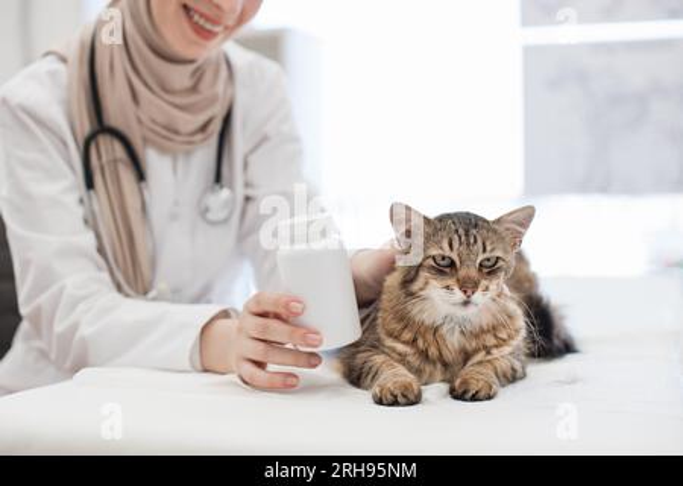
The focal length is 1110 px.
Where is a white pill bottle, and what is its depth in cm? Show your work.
Position in the image: (319, 278)
Opposite edges: (298, 217), (342, 347)
Span in pixels = √((342 - 298)² + (347 - 217)²) = 137 px
Physical span ≈ 13.3 cm
Distance from the camera = focal length × physical span / span in pixels = 1110 × 13.3 / 137 = 107.8 cm
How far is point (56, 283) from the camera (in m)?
1.319
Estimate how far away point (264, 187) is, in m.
1.568
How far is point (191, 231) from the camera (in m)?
1.530
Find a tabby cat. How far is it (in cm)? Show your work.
Position in the image: (456, 310)
Opposite edges: (368, 389), (535, 213)
Span in pixels = √((535 - 368)² + (389 - 213)²) = 243 px
Physical span ≈ 25.2 cm
Distance from the camera = focal length × physical span / span in pixels = 1110 × 25.2 / 243 = 115.1 cm
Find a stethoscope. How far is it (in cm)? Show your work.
Position in the image: (210, 202)
Opposite edges: (88, 75), (219, 224)
Span in pixels = √((219 - 88)² + (224 - 75)²) = 198 px
Physical span ≈ 27.1 cm
Distance from the camera = focal length × physical span / span in pixels = 1110 × 27.1 / 198 = 151.9 cm
